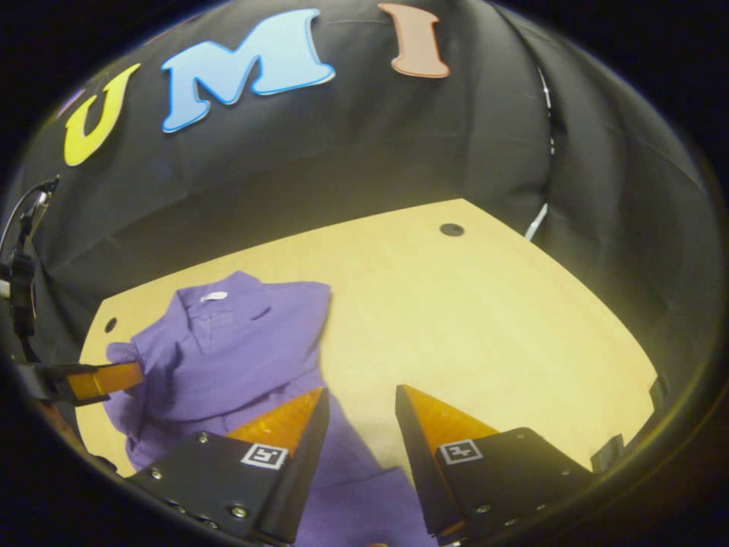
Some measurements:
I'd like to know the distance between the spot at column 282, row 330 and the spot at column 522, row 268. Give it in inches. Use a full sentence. From the spot at column 282, row 330 to the spot at column 522, row 268 it is 16 in.
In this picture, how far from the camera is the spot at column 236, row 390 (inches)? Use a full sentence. The spot at column 236, row 390 sits 9 in from the camera.
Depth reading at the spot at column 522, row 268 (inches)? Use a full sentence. The spot at column 522, row 268 lies at roughly 15 in from the camera.
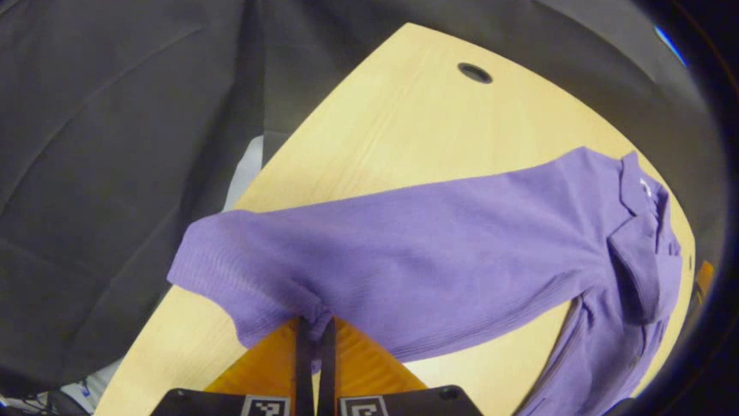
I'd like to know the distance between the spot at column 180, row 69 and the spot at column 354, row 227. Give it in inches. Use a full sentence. From the spot at column 180, row 69 to the spot at column 354, row 227 it is 24 in.
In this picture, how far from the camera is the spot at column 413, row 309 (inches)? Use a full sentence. The spot at column 413, row 309 sits 7 in from the camera.
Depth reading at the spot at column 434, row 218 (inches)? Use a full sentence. The spot at column 434, row 218 lies at roughly 8 in from the camera.
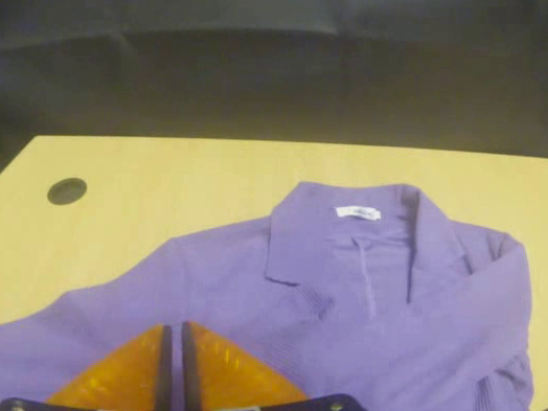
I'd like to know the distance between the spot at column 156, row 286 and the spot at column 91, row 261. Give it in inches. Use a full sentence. From the spot at column 156, row 286 to the spot at column 91, row 261 it is 3 in.
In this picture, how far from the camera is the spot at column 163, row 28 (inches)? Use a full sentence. The spot at column 163, row 28 sits 15 in from the camera.
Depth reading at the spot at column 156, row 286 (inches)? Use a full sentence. The spot at column 156, row 286 lies at roughly 11 in from the camera.
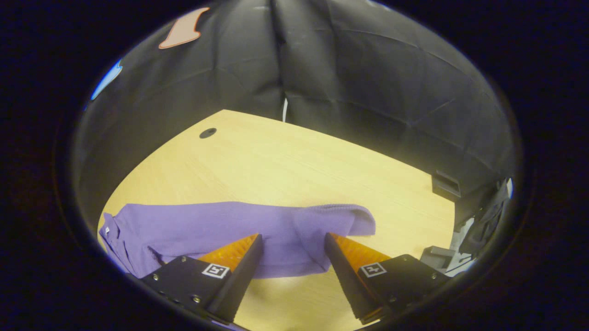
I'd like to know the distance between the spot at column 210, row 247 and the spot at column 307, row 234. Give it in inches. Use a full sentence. From the spot at column 210, row 247 to the spot at column 307, row 234 it is 5 in.
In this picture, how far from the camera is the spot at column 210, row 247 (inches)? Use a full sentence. The spot at column 210, row 247 sits 5 in from the camera.
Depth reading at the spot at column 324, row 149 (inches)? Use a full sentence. The spot at column 324, row 149 lies at roughly 11 in from the camera.
